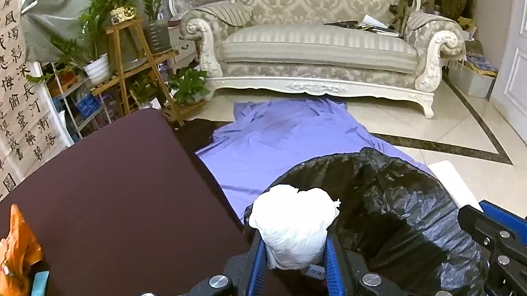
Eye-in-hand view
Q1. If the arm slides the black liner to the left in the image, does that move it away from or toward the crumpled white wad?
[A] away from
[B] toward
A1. B

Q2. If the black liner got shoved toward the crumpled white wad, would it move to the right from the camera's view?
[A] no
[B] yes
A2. A

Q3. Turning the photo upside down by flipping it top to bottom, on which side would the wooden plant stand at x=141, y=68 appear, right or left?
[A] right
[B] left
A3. B

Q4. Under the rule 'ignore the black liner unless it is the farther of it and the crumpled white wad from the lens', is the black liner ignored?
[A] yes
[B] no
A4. B

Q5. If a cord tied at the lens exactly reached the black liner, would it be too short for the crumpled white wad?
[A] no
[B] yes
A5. A

